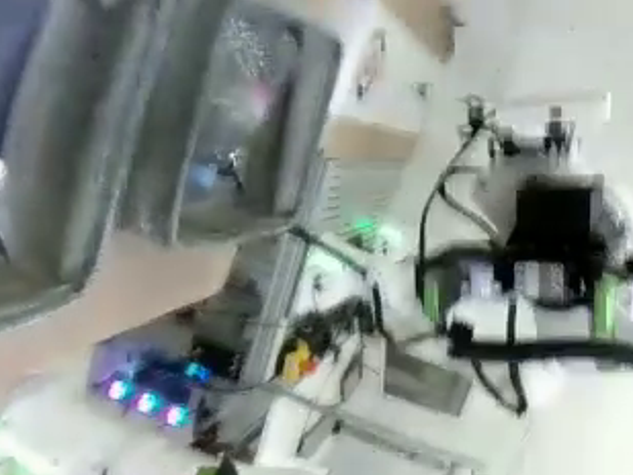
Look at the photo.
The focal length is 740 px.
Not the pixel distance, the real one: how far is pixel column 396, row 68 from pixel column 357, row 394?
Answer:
Approx. 1.628 meters.
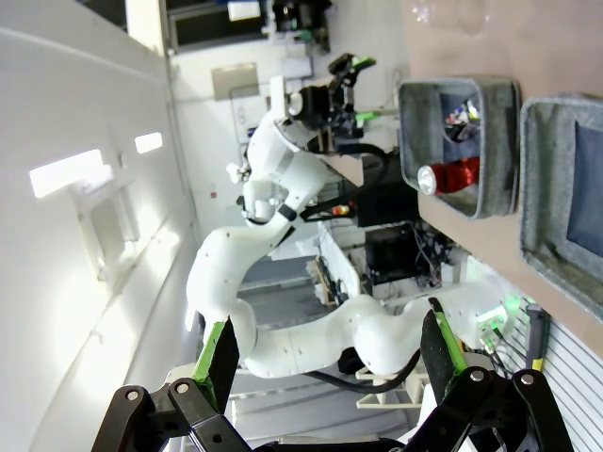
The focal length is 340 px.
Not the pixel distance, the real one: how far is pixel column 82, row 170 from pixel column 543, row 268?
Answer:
Approx. 2.800 meters.
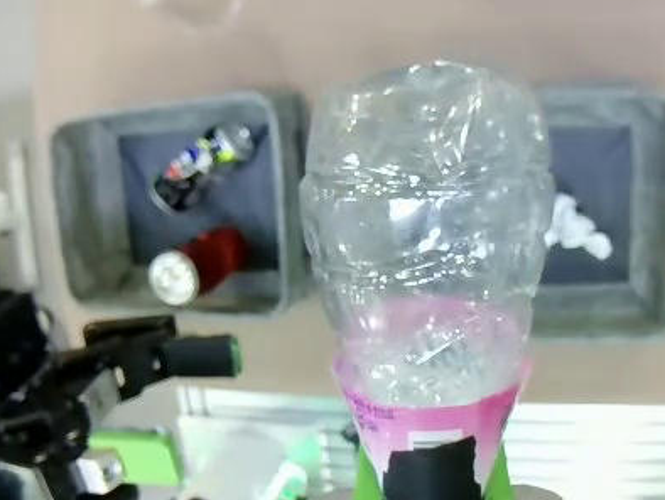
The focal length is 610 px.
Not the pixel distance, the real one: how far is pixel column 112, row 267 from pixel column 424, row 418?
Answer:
Approx. 0.707 meters.
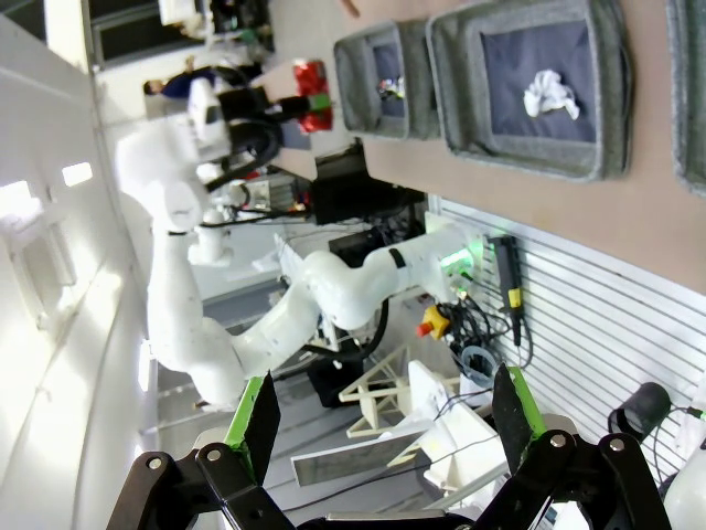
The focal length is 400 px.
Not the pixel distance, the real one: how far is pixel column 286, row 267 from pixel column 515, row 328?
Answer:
Approx. 2.123 meters.
